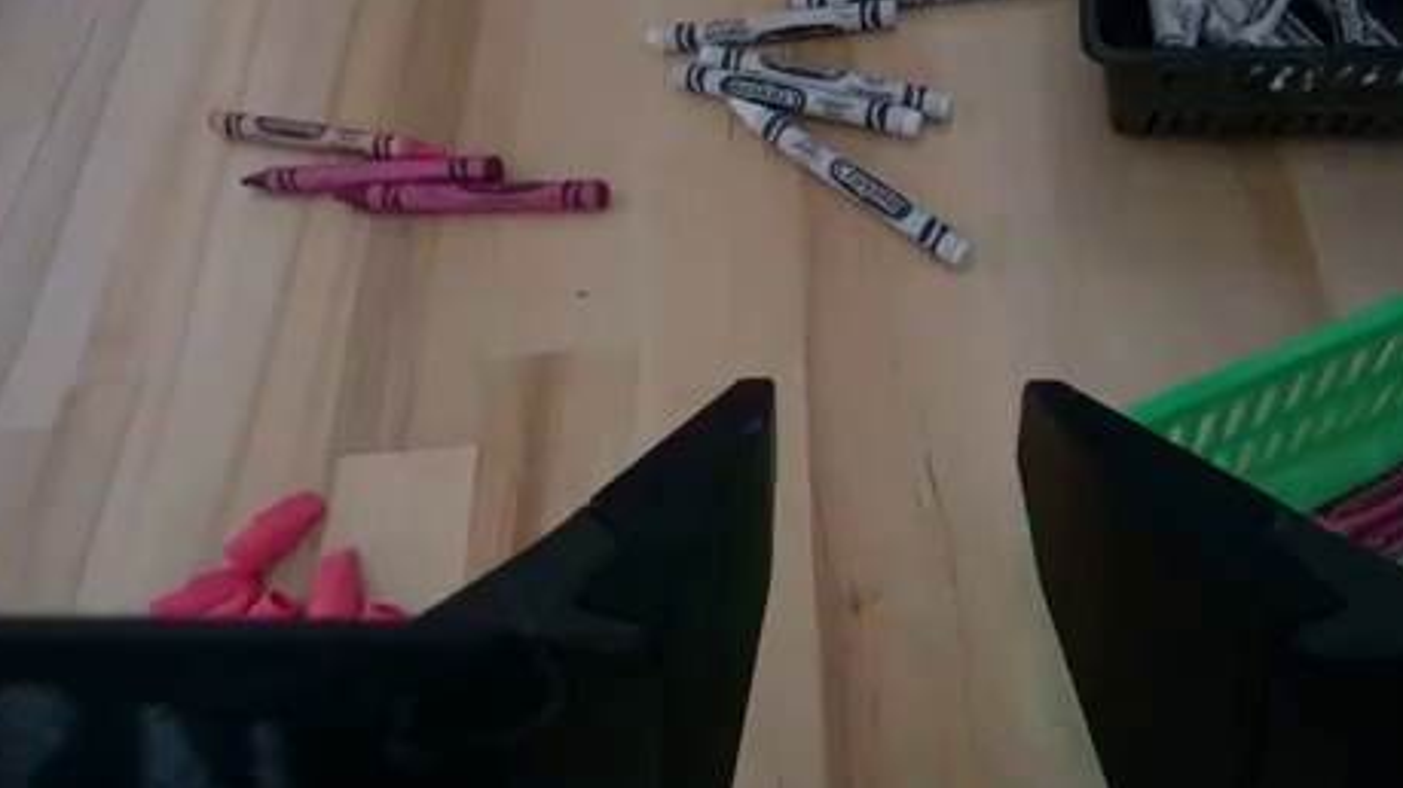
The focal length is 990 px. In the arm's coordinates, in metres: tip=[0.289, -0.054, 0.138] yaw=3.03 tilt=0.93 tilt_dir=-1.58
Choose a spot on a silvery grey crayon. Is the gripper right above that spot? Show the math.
Silvery grey crayon: pixel (787, 138)
Where the gripper would land: (947, 671)
Error right in the picture ≈ -0.038 m
Error up in the picture ≈ 0.149 m
Picture right, in the arm's axes = (cos(yaw), sin(yaw)) = (cos(3.03), sin(3.03)) = (-0.994, 0.111)
Picture up, in the arm's axes = (-sin(yaw), cos(yaw)) = (-0.111, -0.994)
Move = error right · picture right + error up · picture up = -0.038 · (-0.994, 0.111) + 0.149 · (-0.111, -0.994) = (0.021, -0.152) m
Target = tip + move = (0.289, -0.054) + (0.021, -0.152) = (0.310, -0.206) m
Length of the move = √(0.021² + (-0.152)²) = 0.153 m
Lined up (within 0.02 m)? 0.153 ≥ 0.02, so no
